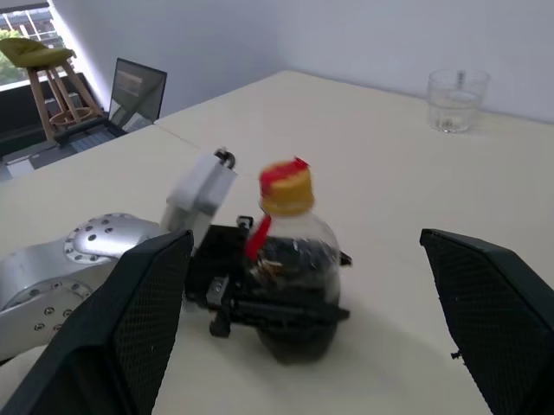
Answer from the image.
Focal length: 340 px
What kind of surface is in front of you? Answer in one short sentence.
It is a plain, light-coloured tabletop next to a white wall.

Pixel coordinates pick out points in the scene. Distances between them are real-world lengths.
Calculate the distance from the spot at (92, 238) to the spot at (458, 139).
About 51.3 cm apart.

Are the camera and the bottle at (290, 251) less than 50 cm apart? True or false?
True

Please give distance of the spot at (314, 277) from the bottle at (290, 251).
Somewhere around 2.4 cm.

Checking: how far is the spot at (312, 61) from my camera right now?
The camera is 81.3 cm from the spot at (312, 61).

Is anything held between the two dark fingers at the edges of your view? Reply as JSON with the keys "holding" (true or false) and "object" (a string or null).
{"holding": false, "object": null}

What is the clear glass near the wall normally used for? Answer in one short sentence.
It is normally used for drinking water or other beverages.

